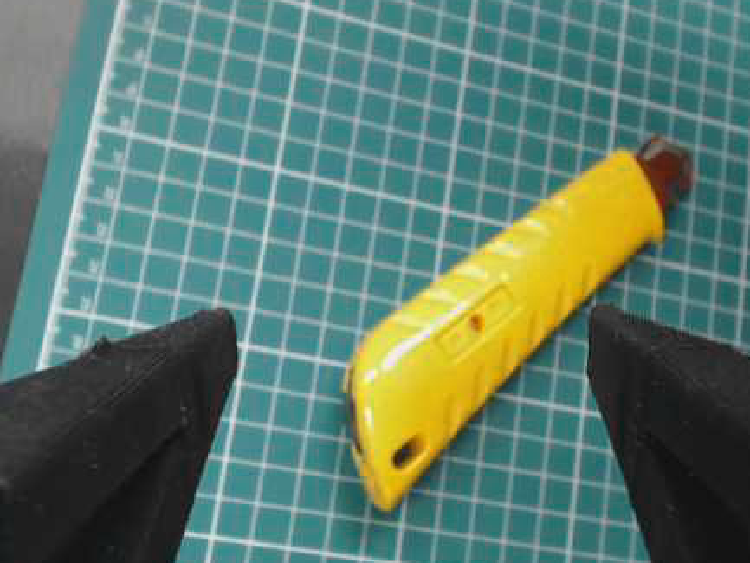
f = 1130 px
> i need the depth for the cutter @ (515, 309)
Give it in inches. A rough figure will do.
Depth: 12 inches.
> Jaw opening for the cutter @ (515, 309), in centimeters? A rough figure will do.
About 3 centimeters, judging by the image.
